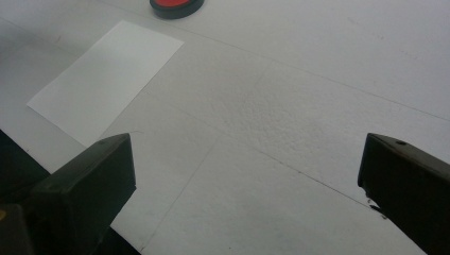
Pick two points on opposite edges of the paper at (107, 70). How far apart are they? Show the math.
Real span ~ 14.4 cm
Edge pixels: (58, 125), (145, 29)
Span in pixels = sqrt((145 - 58)**2 + (125 - 29)**2) = 130 px
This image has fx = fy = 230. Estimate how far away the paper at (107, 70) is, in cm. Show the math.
Distance = focal length * real span / span in pixels = 230 * 14.4 / 130 = 25.5 cm
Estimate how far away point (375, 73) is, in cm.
20.4
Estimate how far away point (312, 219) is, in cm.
15.6
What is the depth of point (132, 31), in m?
0.281
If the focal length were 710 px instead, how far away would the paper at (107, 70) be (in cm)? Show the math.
Distance = focal length * real span / span in pixels = 710 * 14.4 / 130 = 78.6 cm
